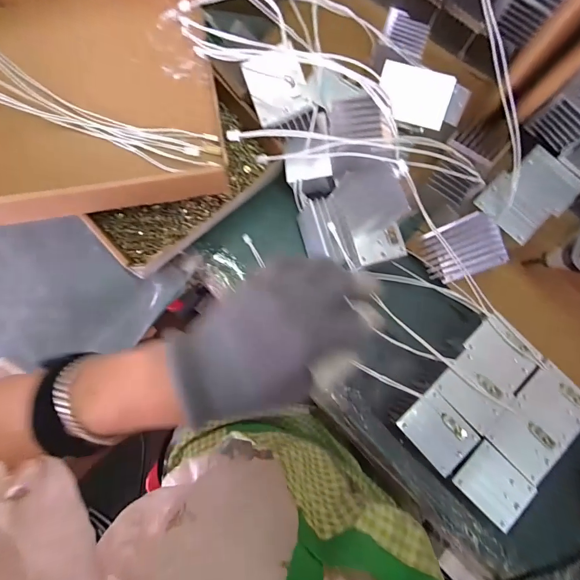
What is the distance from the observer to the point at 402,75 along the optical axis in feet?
1.220

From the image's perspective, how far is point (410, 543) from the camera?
0.956ft

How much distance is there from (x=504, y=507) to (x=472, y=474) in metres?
0.044

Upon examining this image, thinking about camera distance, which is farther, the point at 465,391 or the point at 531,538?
the point at 531,538

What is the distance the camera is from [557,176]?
0.404 meters

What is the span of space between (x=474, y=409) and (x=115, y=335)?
1.291 feet

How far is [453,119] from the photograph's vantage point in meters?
0.416

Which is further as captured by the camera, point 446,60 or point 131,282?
point 446,60

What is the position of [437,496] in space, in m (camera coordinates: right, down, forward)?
(0.163, 0.229, 0.403)

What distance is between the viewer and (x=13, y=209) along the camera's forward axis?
328 millimetres

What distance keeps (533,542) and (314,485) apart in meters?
0.293

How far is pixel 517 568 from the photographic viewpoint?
0.393 m

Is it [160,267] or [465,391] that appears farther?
[160,267]

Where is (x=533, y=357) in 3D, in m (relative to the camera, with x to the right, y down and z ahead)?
(0.254, 0.071, 0.380)

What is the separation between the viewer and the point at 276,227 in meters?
0.443

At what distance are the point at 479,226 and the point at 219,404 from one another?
32.4cm

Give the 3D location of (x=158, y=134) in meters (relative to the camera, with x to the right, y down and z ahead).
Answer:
(-0.139, -0.164, 0.383)

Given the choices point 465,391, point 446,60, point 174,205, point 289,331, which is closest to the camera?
point 289,331

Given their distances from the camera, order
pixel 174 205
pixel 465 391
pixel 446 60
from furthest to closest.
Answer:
pixel 446 60 → pixel 174 205 → pixel 465 391

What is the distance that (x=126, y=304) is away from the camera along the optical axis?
417mm

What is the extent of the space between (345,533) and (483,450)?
18.9 centimetres

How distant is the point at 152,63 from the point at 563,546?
0.696 metres

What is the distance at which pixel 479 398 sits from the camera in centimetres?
37.5
